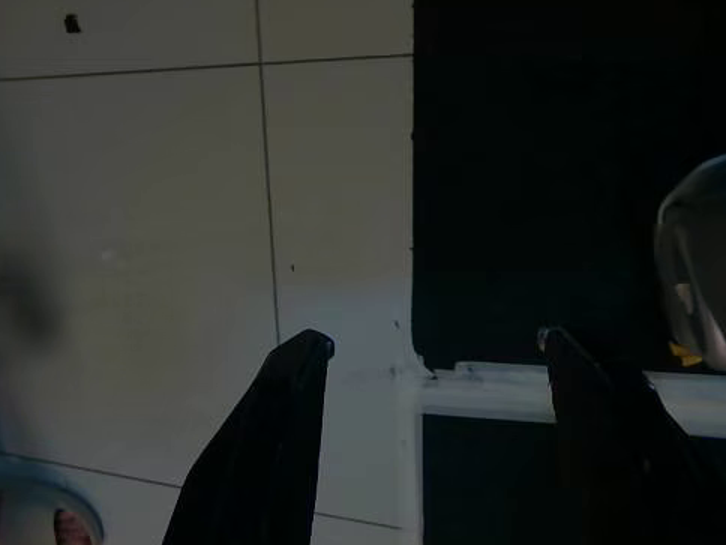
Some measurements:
Depth estimate for point (x=128, y=249), please. (in cm) Leave out the unit.

85.4

Roughly how far is point (x=128, y=249) from point (x=305, y=161) in the actual scene? (in cm) Leave out the unit.

29.7

Any idea how far point (x=327, y=287) is from point (x=405, y=326)? (in cm) Leave out the unit.

10.9

distance camera point (x=473, y=170)
(in cm) Leave out the unit.

66.6

Quick check: how far is point (x=473, y=170) from point (x=362, y=170)? (in cm) Leave out the unit.

13.1

Estimate depth: point (x=362, y=170). (in cm) Leave out the unit.

71.3

Need depth of point (x=405, y=326) from the camera. (in cm) Leave out the unit.

73.7

What depth would a depth sensor at the camera report for point (x=305, y=161)? (in cm) Leave out the unit.

73.7

